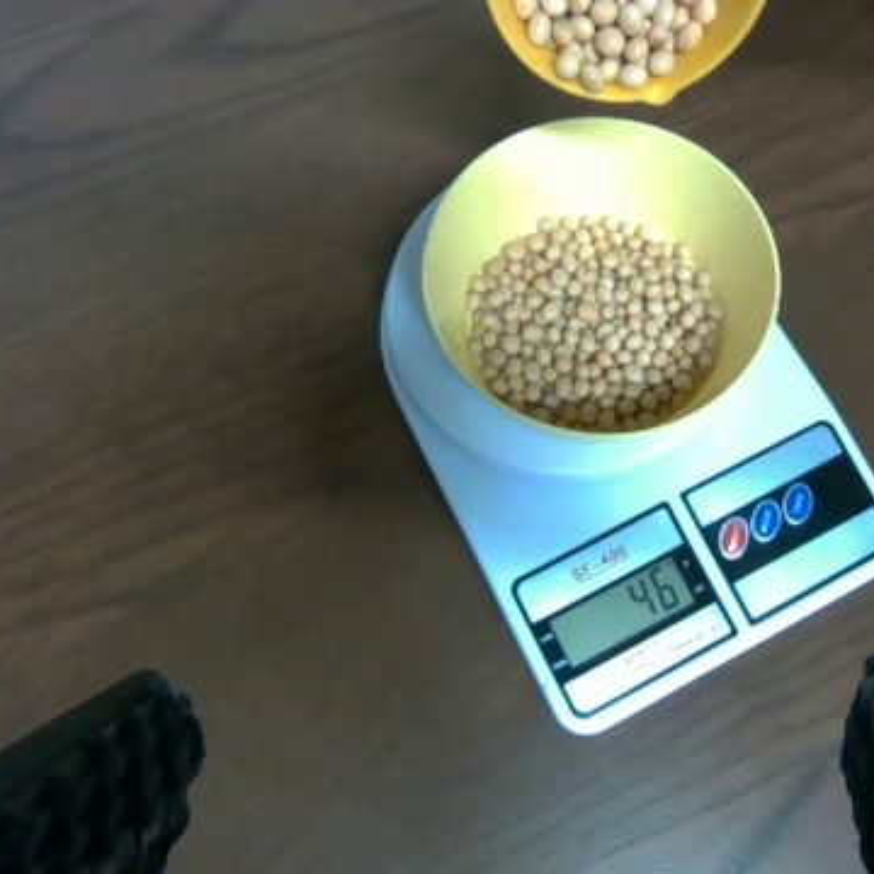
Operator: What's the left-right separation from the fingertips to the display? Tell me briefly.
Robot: Should be 4.7 centimetres right.
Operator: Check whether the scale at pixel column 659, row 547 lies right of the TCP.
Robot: Yes
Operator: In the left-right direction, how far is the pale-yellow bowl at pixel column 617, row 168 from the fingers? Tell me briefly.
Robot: 3.5 centimetres right.
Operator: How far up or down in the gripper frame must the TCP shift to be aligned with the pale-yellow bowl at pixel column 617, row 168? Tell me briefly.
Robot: Moving 3.4 centimetres up aligns it.
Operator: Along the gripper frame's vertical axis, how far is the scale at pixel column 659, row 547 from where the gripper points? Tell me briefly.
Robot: It's 9.5 centimetres down.
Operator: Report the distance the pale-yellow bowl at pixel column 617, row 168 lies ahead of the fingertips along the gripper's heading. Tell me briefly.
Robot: 23.7 centimetres.
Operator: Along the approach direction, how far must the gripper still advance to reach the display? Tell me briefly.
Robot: That'd be 16.7 centimetres.
